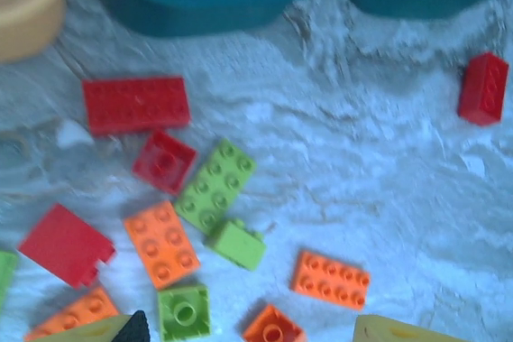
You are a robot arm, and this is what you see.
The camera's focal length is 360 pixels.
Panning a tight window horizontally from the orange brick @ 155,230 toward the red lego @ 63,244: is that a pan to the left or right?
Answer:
Left.
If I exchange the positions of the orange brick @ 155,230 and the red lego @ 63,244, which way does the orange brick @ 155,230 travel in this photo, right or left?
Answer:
Left.
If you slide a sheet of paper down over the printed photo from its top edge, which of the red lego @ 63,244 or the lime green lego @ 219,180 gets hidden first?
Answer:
The lime green lego.
